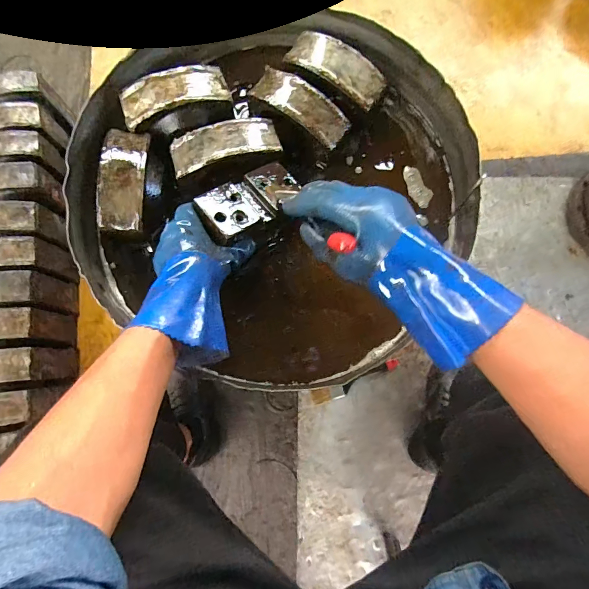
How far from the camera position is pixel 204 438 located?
0.738 m

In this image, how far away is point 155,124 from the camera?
532 mm

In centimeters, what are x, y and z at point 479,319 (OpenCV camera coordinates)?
(15.3, 2.0, 29.4)

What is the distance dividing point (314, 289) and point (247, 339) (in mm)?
142

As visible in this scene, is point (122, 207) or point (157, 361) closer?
point (157, 361)

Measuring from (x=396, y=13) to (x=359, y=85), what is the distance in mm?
744

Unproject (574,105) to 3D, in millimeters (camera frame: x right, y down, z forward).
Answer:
(810, -546, 1031)

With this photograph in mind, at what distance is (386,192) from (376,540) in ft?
2.496

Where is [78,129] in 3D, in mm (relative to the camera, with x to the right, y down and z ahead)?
(-313, -240, 516)

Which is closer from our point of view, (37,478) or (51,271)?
(37,478)

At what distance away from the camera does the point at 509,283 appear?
2.977ft

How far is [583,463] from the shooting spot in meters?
0.263

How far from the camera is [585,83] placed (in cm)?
103.8

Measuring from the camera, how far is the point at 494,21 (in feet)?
3.384

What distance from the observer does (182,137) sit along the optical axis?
523 mm

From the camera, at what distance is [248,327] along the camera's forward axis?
23.70 inches

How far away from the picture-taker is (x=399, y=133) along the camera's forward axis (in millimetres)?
624

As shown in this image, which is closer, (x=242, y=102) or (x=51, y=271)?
(x=242, y=102)

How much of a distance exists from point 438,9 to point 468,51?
5.93 inches

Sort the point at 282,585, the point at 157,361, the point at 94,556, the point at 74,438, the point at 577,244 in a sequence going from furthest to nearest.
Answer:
the point at 577,244, the point at 282,585, the point at 157,361, the point at 74,438, the point at 94,556

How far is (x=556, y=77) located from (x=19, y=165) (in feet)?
4.661

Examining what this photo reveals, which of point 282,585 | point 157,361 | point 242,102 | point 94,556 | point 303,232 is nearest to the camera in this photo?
point 94,556

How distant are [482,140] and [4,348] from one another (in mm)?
1239
